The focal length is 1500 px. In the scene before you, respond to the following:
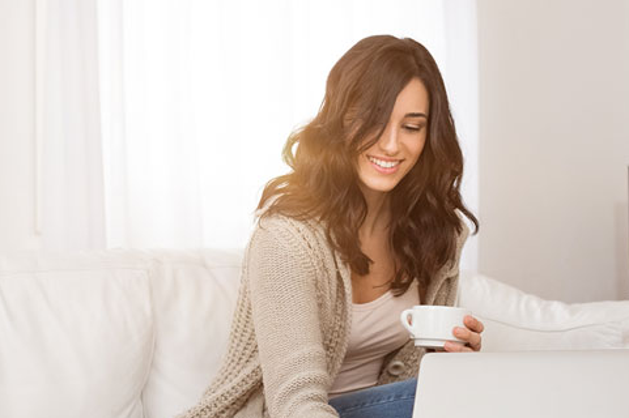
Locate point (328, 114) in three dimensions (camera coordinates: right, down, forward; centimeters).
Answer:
(3, -17, 277)

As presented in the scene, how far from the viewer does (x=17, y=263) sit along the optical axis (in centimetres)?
304

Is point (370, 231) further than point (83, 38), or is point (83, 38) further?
point (83, 38)

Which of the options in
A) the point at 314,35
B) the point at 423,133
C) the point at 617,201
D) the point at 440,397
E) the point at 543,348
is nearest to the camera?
the point at 440,397

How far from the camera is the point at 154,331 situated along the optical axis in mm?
3057

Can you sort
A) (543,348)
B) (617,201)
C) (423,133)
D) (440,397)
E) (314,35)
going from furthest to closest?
(617,201) > (314,35) > (543,348) > (423,133) > (440,397)

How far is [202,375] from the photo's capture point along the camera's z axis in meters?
3.06

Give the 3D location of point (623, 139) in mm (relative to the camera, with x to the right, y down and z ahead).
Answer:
(1020, -231, 5002)

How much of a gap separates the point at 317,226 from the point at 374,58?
1.13ft

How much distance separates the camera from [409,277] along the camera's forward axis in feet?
9.28

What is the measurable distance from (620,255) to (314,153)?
2429 millimetres

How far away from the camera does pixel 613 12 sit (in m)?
4.98

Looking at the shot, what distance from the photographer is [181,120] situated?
12.9 ft

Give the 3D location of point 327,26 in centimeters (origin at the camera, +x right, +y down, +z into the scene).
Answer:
(4, -51, 423)

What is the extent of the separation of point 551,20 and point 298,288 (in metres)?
2.53

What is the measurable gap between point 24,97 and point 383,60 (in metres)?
1.36

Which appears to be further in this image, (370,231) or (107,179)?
(107,179)

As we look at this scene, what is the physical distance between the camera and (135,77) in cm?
389

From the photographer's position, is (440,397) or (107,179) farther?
(107,179)

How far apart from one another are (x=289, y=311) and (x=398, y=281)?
366mm

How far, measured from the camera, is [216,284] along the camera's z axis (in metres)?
3.17

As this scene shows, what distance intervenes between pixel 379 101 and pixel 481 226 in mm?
1873

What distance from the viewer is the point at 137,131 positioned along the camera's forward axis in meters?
3.88
